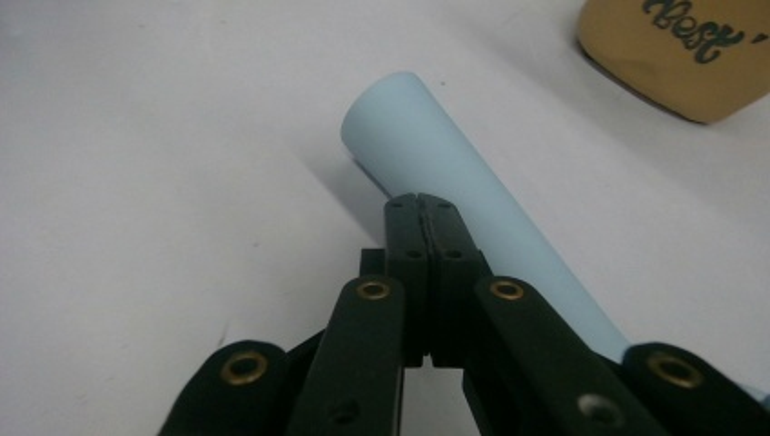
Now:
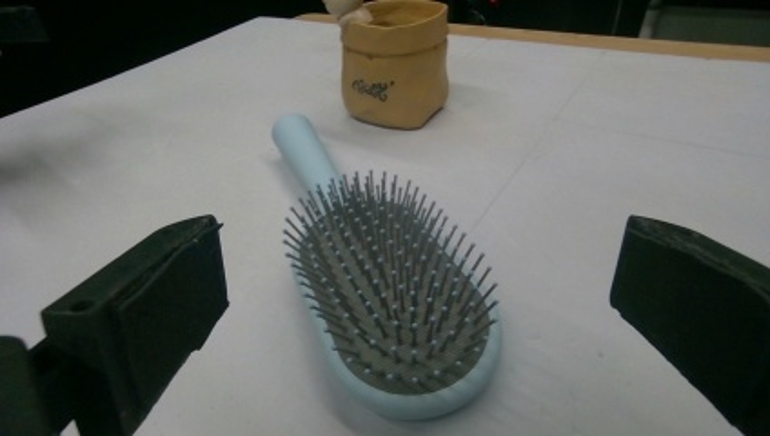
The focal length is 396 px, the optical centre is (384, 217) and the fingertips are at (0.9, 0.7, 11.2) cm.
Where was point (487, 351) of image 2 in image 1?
out of view
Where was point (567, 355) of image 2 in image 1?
out of view
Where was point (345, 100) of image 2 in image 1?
[586, 17]
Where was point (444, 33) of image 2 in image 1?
out of view
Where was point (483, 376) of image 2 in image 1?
out of view
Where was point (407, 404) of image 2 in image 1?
out of view
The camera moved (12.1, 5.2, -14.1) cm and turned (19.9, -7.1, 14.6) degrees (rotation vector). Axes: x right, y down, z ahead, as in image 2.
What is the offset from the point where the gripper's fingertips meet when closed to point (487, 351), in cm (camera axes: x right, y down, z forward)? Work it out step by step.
In image 1: out of view, so can't triangulate
Depth by eye ~ 14.8 cm
Right of the camera = (x - centre x) * depth / focal length = (487 - 384) * 14.8 / 396 = 3.8 cm
Down from the camera = (y - centre y) * depth / focal length = (351 - 217) * 14.8 / 396 = 5.0 cm
From the fingertips = (right, down, depth) - fingertips = (3.8, 5.0, 14.8) - (0.9, 0.7, 11.2) = (2.9, 4.3, 3.6) cm
Between the fingers? no
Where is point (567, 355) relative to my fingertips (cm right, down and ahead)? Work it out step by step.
In image 1: out of view, so can't triangulate
Depth by eye ~ 15.6 cm
Right of the camera = (x - centre x) * depth / focal length = (567 - 384) * 15.6 / 396 = 7.2 cm
Down from the camera = (y - centre y) * depth / focal length = (355 - 217) * 15.6 / 396 = 5.4 cm
From the fingertips = (right, down, depth) - fingertips = (7.2, 5.4, 15.6) - (0.9, 0.7, 11.2) = (6.3, 4.7, 4.4) cm
Between the fingers? no
